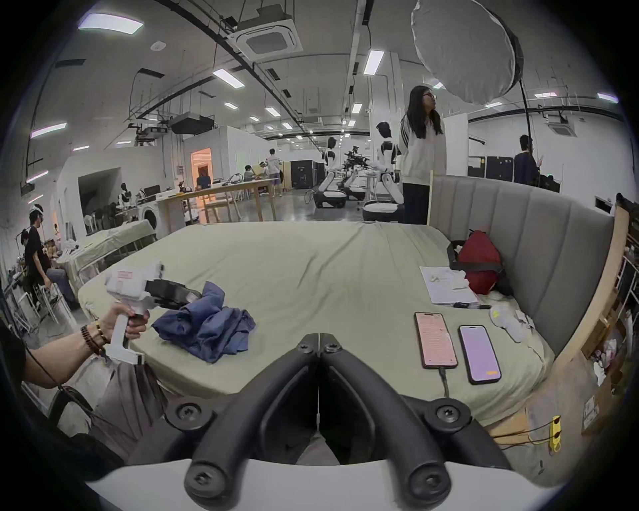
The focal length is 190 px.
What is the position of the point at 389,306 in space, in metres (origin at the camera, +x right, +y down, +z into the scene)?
(0.179, 0.132, 0.453)

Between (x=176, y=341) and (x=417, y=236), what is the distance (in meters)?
1.08

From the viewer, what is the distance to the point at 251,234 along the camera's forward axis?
1.06 metres

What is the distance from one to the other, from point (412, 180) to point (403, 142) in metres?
0.36

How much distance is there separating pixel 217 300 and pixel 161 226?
115.32 inches

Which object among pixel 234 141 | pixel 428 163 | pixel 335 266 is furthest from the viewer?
pixel 234 141

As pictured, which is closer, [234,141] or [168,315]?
[168,315]

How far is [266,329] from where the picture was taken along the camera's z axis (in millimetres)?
397

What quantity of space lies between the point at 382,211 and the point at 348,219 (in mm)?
792

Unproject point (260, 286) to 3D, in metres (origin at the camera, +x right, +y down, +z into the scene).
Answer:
(-0.181, 0.094, 0.558)

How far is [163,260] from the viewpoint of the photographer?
2.490 ft

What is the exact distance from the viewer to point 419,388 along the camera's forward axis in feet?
0.80

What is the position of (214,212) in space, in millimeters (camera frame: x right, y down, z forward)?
(-2136, -888, 3405)

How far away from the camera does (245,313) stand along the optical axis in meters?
0.40

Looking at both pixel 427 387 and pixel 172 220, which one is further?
pixel 172 220

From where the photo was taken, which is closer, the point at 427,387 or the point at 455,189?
the point at 427,387

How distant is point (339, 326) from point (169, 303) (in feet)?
1.21

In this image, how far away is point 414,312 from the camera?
0.43 meters

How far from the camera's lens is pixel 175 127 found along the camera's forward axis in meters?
4.22

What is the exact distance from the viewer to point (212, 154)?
19.195ft

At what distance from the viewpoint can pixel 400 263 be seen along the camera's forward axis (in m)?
0.66

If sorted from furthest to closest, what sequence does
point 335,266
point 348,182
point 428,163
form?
point 348,182, point 428,163, point 335,266

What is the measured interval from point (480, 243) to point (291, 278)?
0.66m
